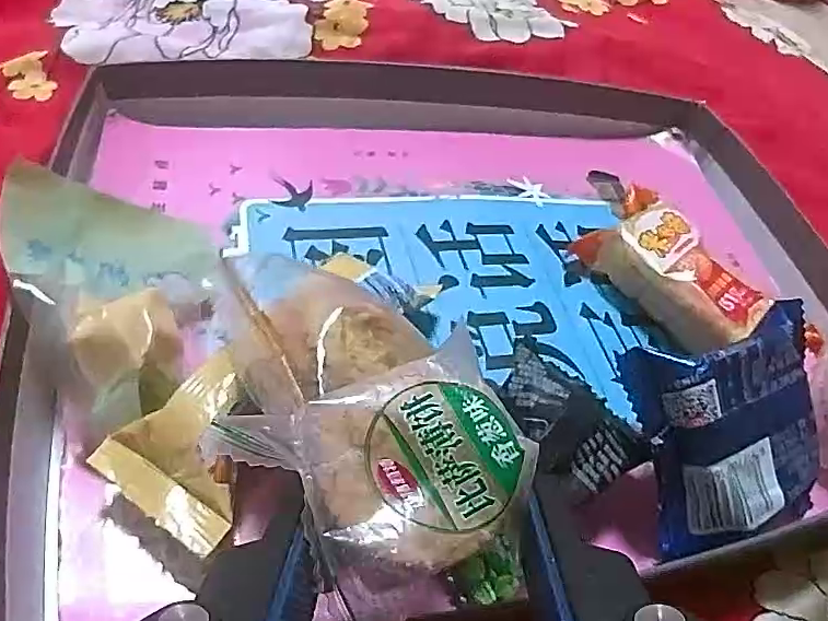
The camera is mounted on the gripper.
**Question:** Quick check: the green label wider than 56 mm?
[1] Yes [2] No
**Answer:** [2]

